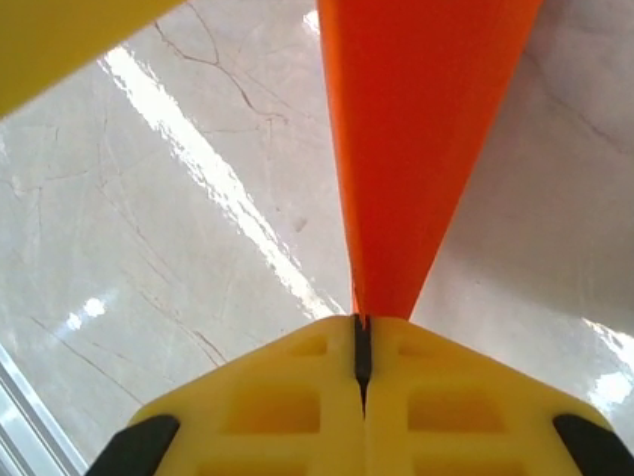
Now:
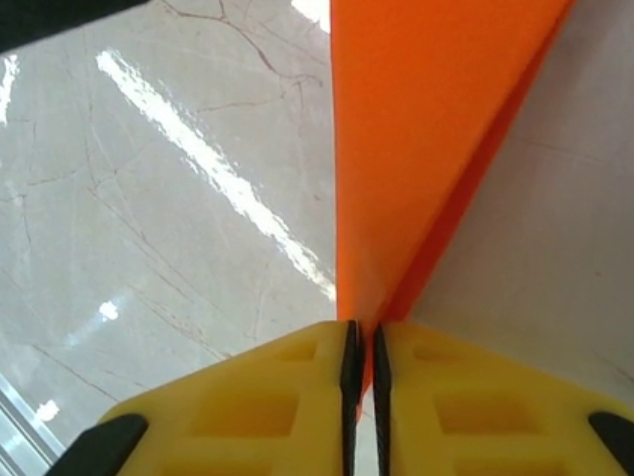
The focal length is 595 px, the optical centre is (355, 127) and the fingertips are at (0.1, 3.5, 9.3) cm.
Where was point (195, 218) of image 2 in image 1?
[181, 217]
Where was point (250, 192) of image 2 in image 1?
[227, 200]
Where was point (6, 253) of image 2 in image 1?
[19, 235]
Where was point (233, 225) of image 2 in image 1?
[211, 225]
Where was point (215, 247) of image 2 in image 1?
[195, 242]
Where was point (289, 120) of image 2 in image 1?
[260, 146]
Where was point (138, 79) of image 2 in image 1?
[146, 102]
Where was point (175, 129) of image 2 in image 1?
[173, 145]
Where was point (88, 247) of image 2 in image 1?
[90, 235]
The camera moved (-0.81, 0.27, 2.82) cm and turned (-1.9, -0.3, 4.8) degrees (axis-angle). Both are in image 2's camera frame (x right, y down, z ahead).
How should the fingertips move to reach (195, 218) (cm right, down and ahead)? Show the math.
Match in image 1: (181, 217)
Lens distortion: small
Corrected for the turn = (181, 217) rotated by (1.9, 0.3, -4.8) degrees = (192, 211)
Parallax in y = 211 - 218 = -7 px, too small to triangulate
Depth ≈ 11.5 cm
Right of the camera = (x - centre x) · depth / focal length = (195 - 355) · 11.5 / 595 = -3.1 cm
Down from the camera = (y - centre y) · depth / focal length = (218 - 127) · 11.5 / 595 = 1.8 cm
Offset = (right, down, depth) - fingertips = (-3.1, 1.8, 11.5) - (0.1, 3.5, 9.3) = (-3.2, -1.7, 2.2) cm
Is that point where the fingertips would close? no
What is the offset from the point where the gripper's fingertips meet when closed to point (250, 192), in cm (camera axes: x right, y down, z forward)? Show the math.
Match in image 1: (227, 200)
Lens distortion: small
Corrected for the turn = (227, 200) rotated by (1.9, 0.3, -4.8) degrees = (236, 190)
Parallax in x = 236 - 250 = -14 px
Pixels from centre = 236 - 355 = -119 px
Depth = (focal length · move right - pixels from centre · move ahead) / parallax = (595 · (-0.81) - (-119) · 2.82) / (-14) = (-481.95 - (-335.58)) / (-14) = -146.37 / (-14) = 10.5 cm
Right of the camera = (x - centre x) · depth / focal length = (250 - 355) · 10.5 / 595 = -1.9 cm
Down from the camera = (y - centre y) · depth / focal length = (192 - 127) · 10.5 / 595 = 1.1 cm
Offset = (right, down, depth) - fingertips = (-1.9, 1.1, 10.5) - (0.1, 3.5, 9.3) = (-2.0, -2.4, 1.2) cm
Is that point where the fingertips would close? no
